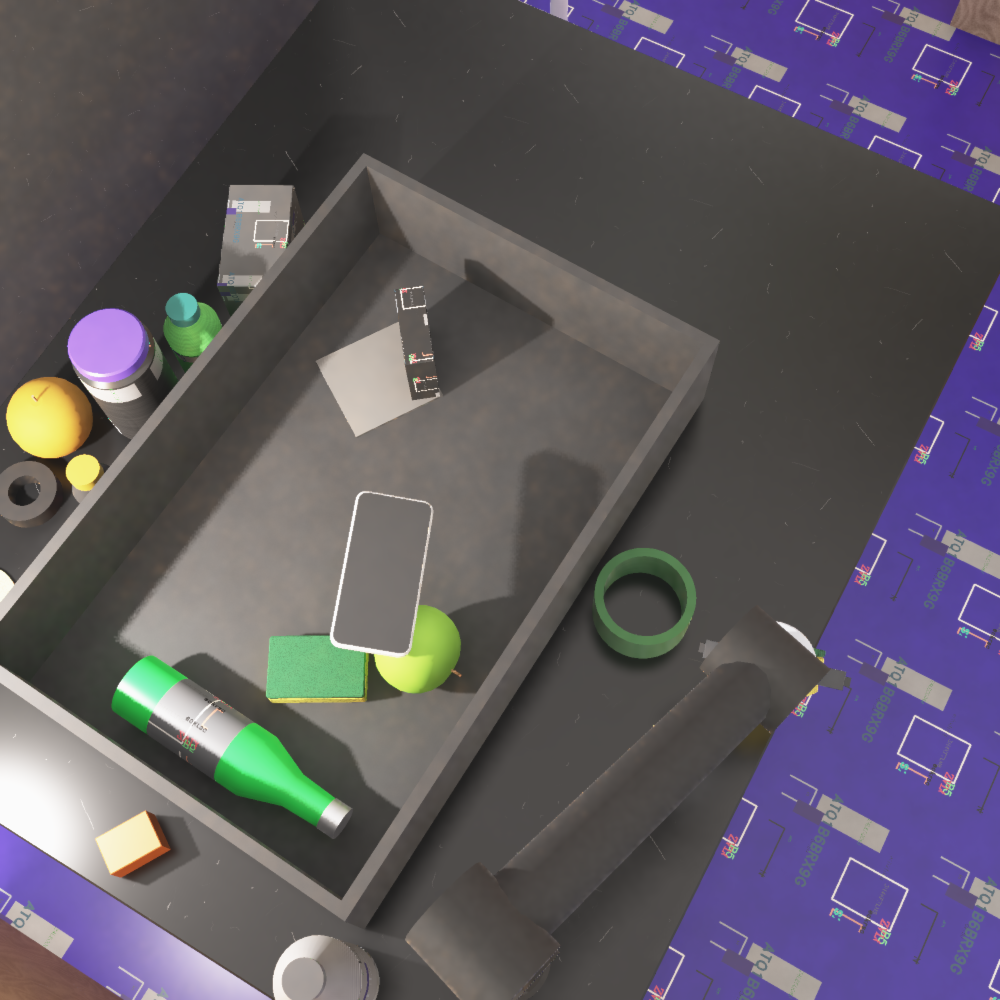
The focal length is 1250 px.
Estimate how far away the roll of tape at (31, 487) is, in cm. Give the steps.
True span ≈ 6.6 cm
Opposite edges: (31, 461), (31, 526)
Span in the image = 526 − 461 = 65 px
Distance from the camera = focal length × true span ÷ span in the image = 1250 × 6.6 ÷ 65 = 126.9 cm
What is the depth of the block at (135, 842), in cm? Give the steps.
True span ≈ 5.2 cm
Opposite edges: (105, 859), (160, 829)
Span in the image = √((160 − 105)² + (859 − 829)²) = 63 px
Distance from the camera = focal length × true span ÷ span in the image = 1250 × 5.2 ÷ 63 = 103.2 cm
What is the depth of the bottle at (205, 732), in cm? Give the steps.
True span ≈ 23.6 cm
Opposite edges: (124, 678), (345, 825)
Span in the image = √((345 − 124)² + (825 − 678)²) = 265 px
Distance from the camera = focal length × true span ÷ span in the image = 1250 × 23.6 ÷ 265 = 111.3 cm
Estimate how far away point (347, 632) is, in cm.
107.6
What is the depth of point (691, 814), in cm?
111.0
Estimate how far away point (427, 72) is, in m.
1.422
